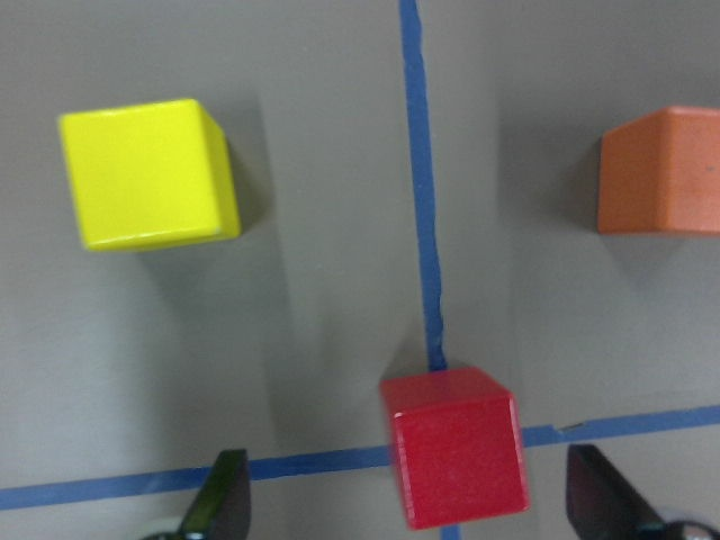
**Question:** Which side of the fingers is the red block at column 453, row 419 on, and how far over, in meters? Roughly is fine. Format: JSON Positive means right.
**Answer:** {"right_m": 0.02}

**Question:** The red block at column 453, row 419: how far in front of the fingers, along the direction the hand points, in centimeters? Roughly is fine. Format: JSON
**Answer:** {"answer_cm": 4}

